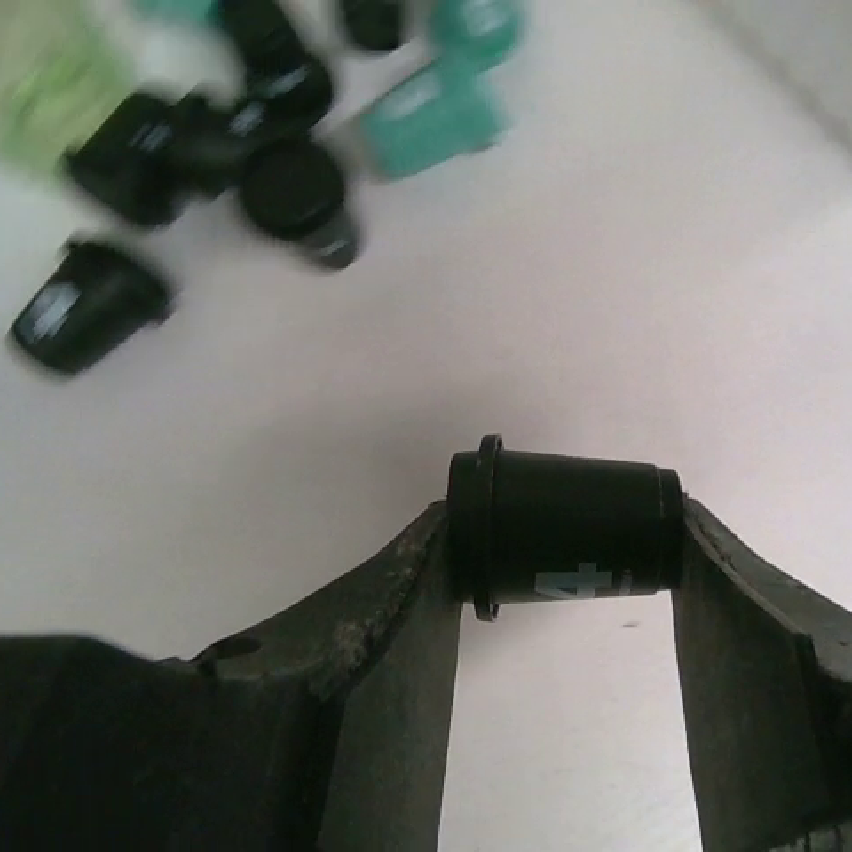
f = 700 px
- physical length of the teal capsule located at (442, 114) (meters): 0.044
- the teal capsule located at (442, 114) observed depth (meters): 0.222
